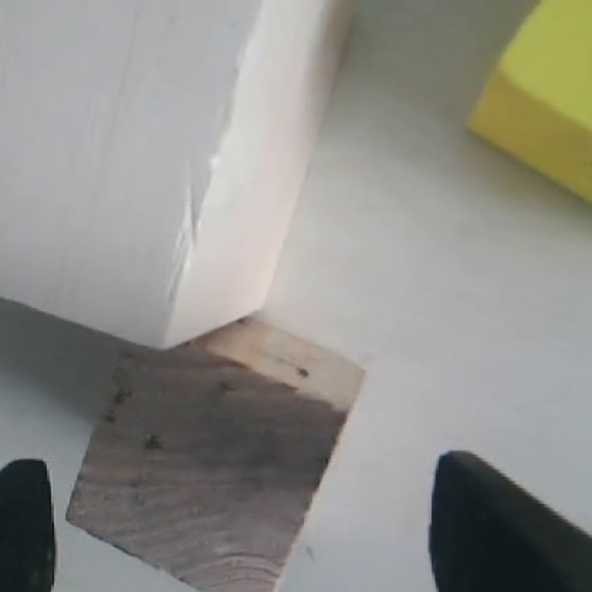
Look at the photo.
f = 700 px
Operator: If only the right half of the picture were kept, would the yellow cube at [587, 95] be cropped out?
Robot: No
Operator: Seen from the wrist camera, if a straight sideways move brings the gripper against the yellow cube at [587, 95], which side of the yellow cube at [587, 95], left or right, gets touched?
Robot: Left
